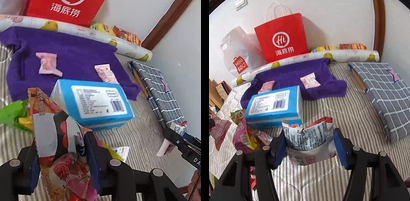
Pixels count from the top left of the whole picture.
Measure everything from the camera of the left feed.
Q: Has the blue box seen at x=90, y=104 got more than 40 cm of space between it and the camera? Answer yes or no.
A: No.
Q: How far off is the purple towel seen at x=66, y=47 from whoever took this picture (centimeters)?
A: 40.6 cm.
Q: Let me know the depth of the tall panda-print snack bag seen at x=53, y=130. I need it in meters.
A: 0.092 m.
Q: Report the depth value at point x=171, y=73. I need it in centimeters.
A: 74.2 cm.
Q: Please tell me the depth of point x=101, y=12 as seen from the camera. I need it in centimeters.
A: 55.6 cm.
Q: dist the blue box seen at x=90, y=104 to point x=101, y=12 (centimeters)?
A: 50.0 cm.
